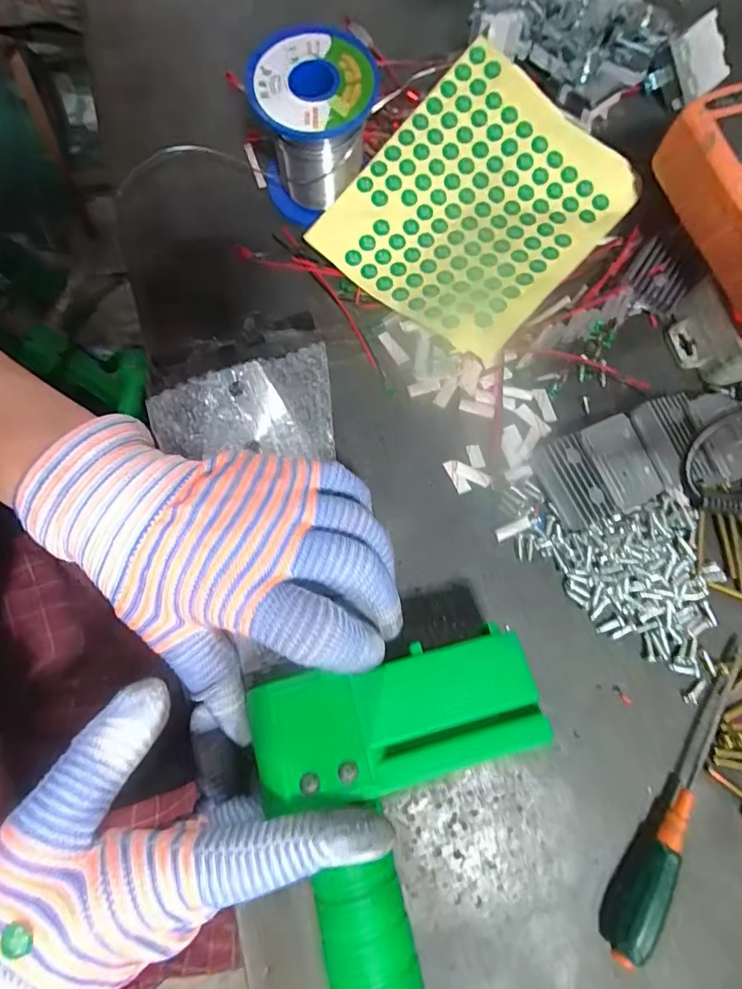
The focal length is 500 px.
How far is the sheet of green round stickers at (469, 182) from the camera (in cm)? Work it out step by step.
Opposite edges: (562, 110), (389, 308)
True size across the line of sight ≈ 14.9 cm
Apparent size = √((562 - 389)² + (308 - 110)²) = 263 px
Distance from the camera = focal length · true size / apparent size = 500 · 14.9 / 263 = 28.3 cm
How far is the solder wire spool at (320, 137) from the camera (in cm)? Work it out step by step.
Opposite edges: (307, 26), (307, 227)
True size across the line of sight ≈ 10.9 cm
Apparent size = 227 - 26 = 201 px
Distance from the camera = focal length · true size / apparent size = 500 · 10.9 / 201 = 27.1 cm
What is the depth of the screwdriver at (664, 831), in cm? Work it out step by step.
Opposite edges: (721, 670), (621, 965)
True size across the line of sight ≈ 14.2 cm
Apparent size = √((721 - 621)² + (965 - 670)²) = 311 px
Distance from the camera = focal length · true size / apparent size = 500 · 14.2 / 311 = 22.8 cm
